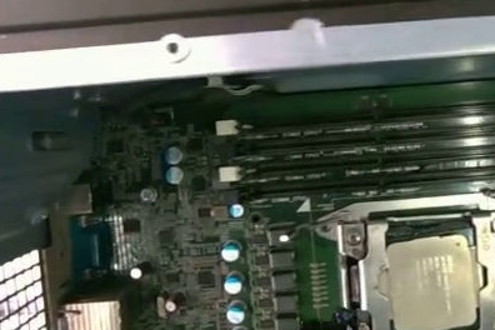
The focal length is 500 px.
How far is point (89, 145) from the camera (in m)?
0.19
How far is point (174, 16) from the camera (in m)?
0.08
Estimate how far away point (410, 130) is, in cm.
23.4
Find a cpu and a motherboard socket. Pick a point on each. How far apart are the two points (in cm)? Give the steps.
Cpu: at (434, 281), depth: about 22.9 cm
Motherboard socket: at (359, 279), depth: about 23.1 cm
Gap in the image plane: about 3.5 cm
Depth gap = 23.1 - 22.9 = 0.2 cm
Distance = sqrt(gap in the image plane^2 + depth gap^2) = sqrt(3.5^2 + 0.2^2) = 3.5 cm
